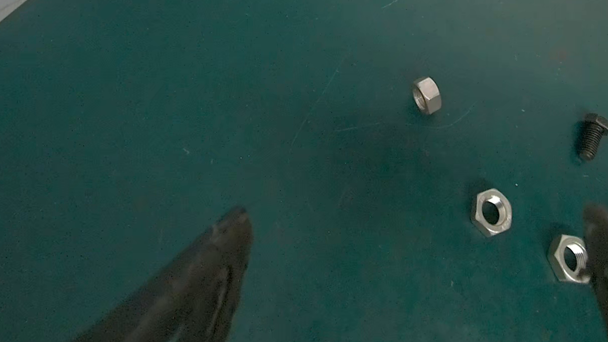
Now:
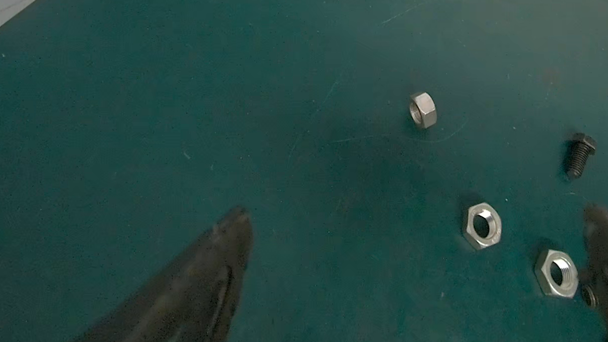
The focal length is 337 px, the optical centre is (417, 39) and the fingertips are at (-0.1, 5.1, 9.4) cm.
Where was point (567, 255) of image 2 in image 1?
[580, 240]
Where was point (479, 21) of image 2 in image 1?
[483, 2]
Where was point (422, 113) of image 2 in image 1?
[425, 99]
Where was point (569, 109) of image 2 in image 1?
[580, 88]
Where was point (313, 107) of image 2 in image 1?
[314, 96]
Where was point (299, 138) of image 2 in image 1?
[300, 129]
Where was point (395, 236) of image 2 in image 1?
[402, 226]
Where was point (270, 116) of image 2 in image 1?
[270, 108]
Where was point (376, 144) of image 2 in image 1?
[380, 132]
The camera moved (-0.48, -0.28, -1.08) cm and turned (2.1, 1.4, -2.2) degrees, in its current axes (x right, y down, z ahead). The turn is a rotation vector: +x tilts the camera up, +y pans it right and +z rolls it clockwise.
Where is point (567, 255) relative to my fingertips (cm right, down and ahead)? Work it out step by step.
In image 1: (580, 240)
Lens distortion: small
Corrected for the turn = (580, 240) rotated by (-2.1, -1.4, 2.2) degrees = (565, 261)
Disparity in y = 261 - 255 = 6 px, too small to triangulate
Estimated depth ~ 22.6 cm
Right of the camera ~ 10.1 cm
Down from the camera ~ 13.7 cm
Offset = (right, down, depth) - fingertips = (10.1, 13.7, 22.6) - (-0.1, 5.1, 9.4) = (10.2, 8.6, 13.2) cm
Between the fingers? no
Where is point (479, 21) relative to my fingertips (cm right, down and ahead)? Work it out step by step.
In image 1: (483, 2)
Lens distortion: small
Corrected for the turn = (483, 2) rotated by (-2.1, -1.4, 2.2) degrees = (475, 17)
Disparity in x = 475 - 479 = -4 px, too small to triangulate
Estimated depth ~ 33.8 cm
Right of the camera ~ 6.2 cm
Down from the camera ~ -1.6 cm
Offset = (right, down, depth) - fingertips = (6.2, -1.6, 33.8) - (-0.1, 5.1, 9.4) = (6.3, -6.7, 24.4) cm
Between the fingers? no
